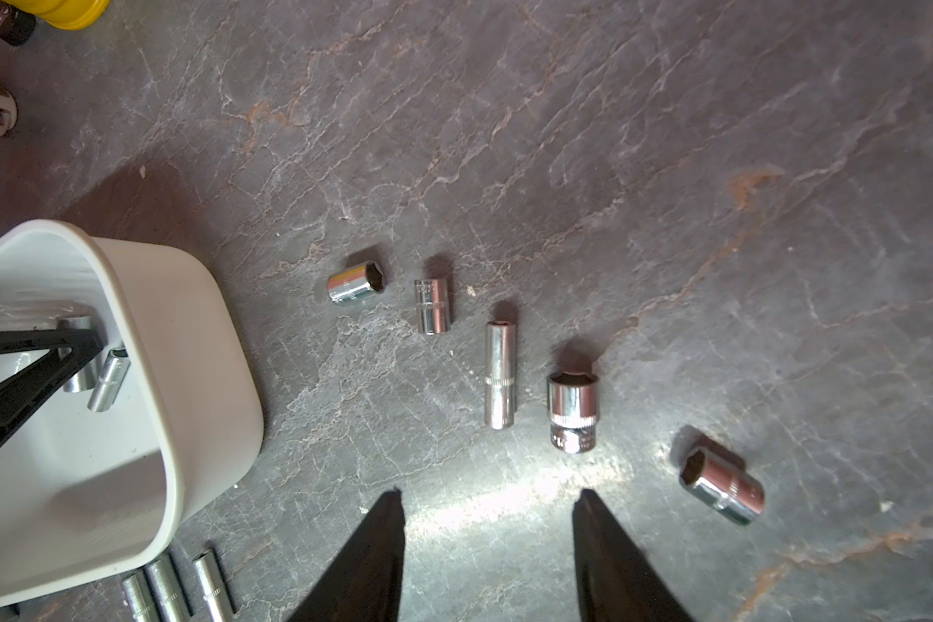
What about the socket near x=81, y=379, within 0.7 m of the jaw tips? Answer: yes
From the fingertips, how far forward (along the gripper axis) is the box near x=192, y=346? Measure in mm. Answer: ~98 mm
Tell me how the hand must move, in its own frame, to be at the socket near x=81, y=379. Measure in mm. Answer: 280 mm to the left, 68 mm down, 140 mm forward
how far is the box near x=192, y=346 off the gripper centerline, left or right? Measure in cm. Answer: 15 cm to the left
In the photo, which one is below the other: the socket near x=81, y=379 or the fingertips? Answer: the fingertips
